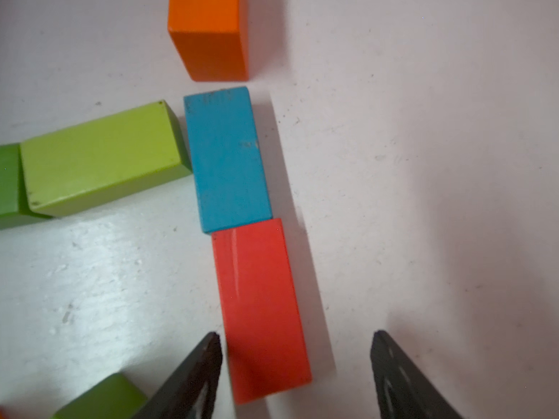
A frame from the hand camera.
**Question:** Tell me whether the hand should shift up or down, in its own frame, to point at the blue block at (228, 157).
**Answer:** up

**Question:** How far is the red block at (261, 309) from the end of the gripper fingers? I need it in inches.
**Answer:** 0.8 inches

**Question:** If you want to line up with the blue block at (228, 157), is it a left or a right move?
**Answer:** left

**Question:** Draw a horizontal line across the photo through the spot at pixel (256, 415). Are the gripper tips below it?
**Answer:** no

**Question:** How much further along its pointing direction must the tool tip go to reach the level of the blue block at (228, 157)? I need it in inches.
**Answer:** 1.6 inches

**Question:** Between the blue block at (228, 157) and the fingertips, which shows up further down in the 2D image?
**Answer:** the fingertips

